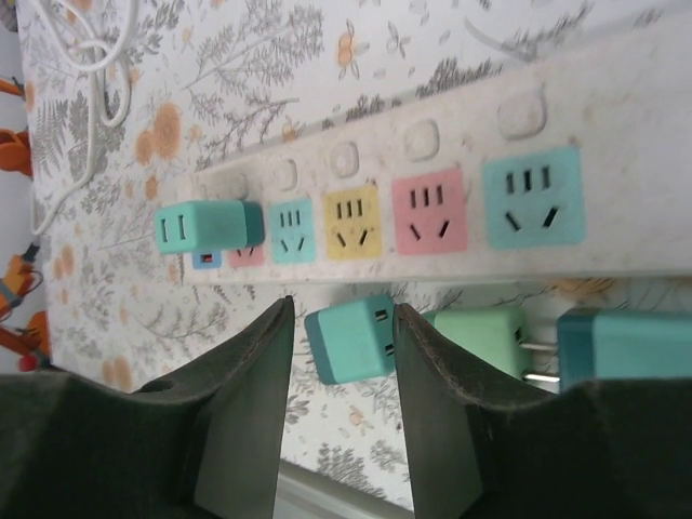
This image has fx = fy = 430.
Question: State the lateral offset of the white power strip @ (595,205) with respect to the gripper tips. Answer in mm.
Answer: It's 84 millimetres right.

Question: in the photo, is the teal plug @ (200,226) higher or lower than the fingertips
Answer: In the photo, the teal plug @ (200,226) appears higher than the fingertips.

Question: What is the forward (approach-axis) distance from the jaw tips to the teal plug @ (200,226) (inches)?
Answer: Roughly 2.7 inches ahead of the tips.

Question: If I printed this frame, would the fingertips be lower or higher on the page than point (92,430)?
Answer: The fingertips are higher in the frame.

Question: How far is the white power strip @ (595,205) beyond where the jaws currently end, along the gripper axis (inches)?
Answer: 0.9 inches from the fingertips.

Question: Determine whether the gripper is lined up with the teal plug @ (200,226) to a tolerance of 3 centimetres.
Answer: No.

